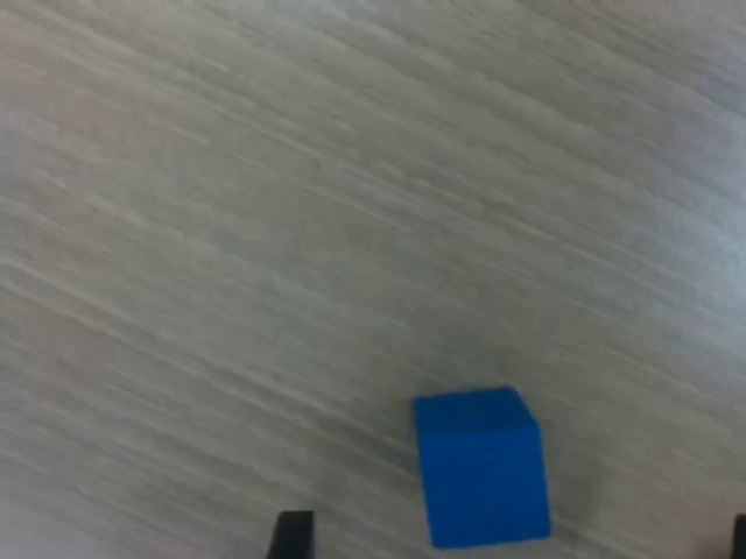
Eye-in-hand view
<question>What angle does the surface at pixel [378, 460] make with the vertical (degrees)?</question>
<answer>90°</answer>
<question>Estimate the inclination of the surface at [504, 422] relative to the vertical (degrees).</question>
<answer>2°</answer>
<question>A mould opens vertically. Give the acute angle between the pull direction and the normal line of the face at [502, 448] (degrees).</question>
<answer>12°</answer>
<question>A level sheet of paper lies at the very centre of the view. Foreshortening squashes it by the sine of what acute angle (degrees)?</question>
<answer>80°</answer>
